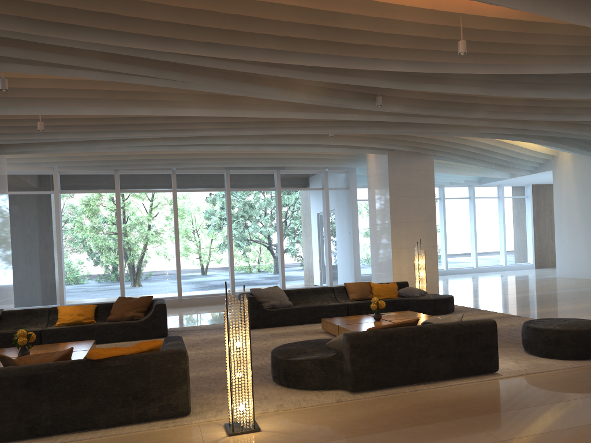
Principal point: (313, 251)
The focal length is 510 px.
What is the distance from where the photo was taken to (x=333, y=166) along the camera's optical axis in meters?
13.8

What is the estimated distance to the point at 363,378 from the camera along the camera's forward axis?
486 cm

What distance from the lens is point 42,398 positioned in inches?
160

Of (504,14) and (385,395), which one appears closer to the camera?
(385,395)

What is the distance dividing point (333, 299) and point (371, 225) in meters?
3.91

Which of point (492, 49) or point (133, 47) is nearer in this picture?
point (133, 47)

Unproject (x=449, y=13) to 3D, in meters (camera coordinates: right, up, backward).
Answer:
(1.53, 2.66, -5.73)

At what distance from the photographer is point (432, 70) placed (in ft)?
20.7

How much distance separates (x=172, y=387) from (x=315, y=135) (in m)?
7.11

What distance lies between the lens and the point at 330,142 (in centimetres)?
1062

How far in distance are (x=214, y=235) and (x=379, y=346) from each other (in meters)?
9.42

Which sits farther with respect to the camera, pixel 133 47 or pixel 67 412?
pixel 133 47

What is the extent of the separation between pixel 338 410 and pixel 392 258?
8102 millimetres

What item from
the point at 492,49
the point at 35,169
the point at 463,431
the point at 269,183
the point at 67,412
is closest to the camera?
the point at 463,431

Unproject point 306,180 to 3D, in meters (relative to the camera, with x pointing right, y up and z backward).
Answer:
(-0.20, 1.98, -14.41)

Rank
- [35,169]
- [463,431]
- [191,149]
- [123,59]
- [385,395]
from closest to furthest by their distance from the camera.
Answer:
[463,431], [385,395], [123,59], [191,149], [35,169]

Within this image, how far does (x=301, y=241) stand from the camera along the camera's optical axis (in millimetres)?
14369

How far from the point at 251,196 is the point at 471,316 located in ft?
23.2

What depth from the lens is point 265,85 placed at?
22.3 feet

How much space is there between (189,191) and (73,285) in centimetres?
367

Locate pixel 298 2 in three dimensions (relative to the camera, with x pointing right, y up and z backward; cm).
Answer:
(-14, 248, -509)

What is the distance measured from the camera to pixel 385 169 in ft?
40.6

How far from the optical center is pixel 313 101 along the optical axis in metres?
7.49
